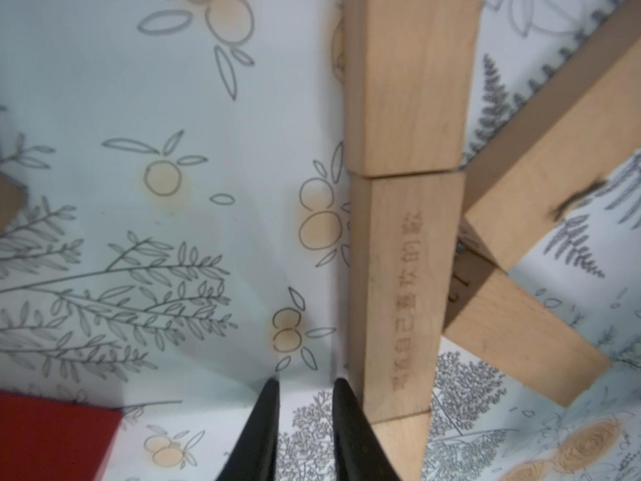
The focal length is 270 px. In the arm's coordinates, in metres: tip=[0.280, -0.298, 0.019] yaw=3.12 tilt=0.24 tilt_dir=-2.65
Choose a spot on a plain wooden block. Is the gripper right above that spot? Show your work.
Plain wooden block: at (411, 41)
Where the gripper would land: (301, 387)
Offset right in the image ≈ 0.019 m
Offset up in the image ≈ 0.096 m
Image right, in the arm's axes = (cos(yaw), sin(yaw)) = (cos(3.12), sin(3.12)) = (-1.000, 0.022)
Image up, in the arm's axes = (-sin(yaw), cos(yaw)) = (-0.022, -1.000)
Move = offset right · image right + offset up · image up = 0.019 · (-1.000, 0.022) + 0.096 · (-0.022, -1.000) = (-0.021, -0.096) m
New position = tip + move = (0.280, -0.298) + (-0.021, -0.096) = (0.259, -0.394) m
Distance to move = √((-0.021)² + (-0.096)²) = 0.098 m
Lined up (within 0.02 m)? 0.098 ≥ 0.02, so no
